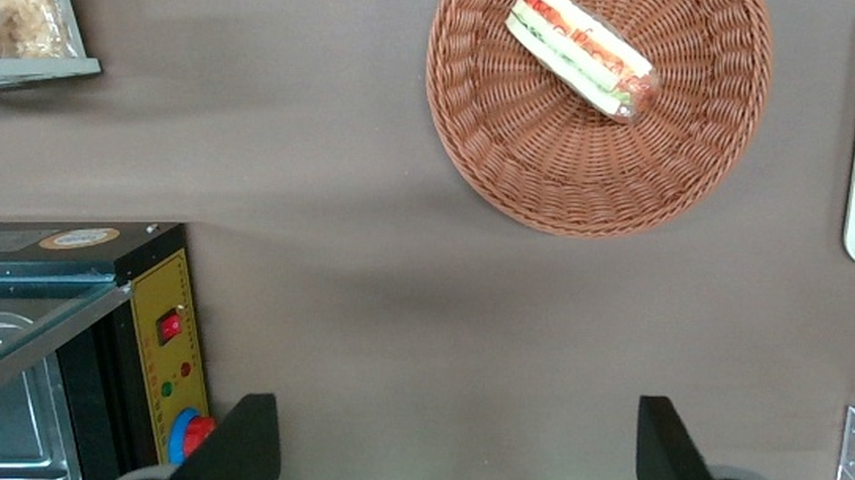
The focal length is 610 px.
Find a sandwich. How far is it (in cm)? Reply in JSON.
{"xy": [581, 49], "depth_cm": 47.6}
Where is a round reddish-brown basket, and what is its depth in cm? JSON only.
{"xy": [474, 125], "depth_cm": 56.3}
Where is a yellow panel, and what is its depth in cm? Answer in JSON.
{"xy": [150, 328], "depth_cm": 53.7}
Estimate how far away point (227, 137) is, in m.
0.59
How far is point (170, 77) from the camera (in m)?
0.57
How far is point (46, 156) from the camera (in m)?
0.59
